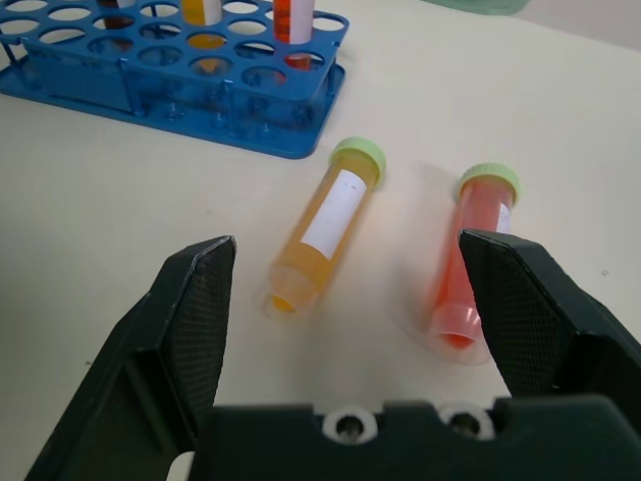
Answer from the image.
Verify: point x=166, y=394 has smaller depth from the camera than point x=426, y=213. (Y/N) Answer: Y.
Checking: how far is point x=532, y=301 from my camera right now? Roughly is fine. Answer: 7 cm.
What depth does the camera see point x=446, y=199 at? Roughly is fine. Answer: 25 cm.
